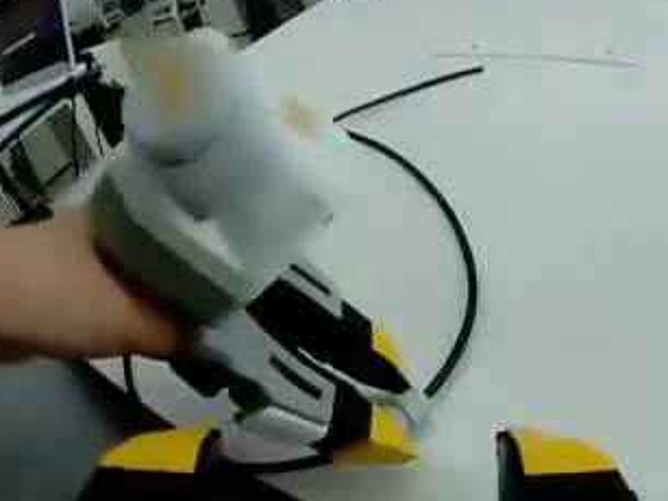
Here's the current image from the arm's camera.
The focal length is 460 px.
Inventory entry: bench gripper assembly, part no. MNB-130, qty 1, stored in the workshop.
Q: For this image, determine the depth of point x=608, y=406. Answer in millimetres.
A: about 209mm
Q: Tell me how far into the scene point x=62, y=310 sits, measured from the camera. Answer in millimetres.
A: about 130mm
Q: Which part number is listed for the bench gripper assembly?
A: The part number listed is MNB-130.
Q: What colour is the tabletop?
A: The tabletop is white.
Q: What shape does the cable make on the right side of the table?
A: A curved arc
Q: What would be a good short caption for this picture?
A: Hand holding a gripper by a cable
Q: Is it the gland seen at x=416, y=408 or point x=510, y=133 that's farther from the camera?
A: point x=510, y=133
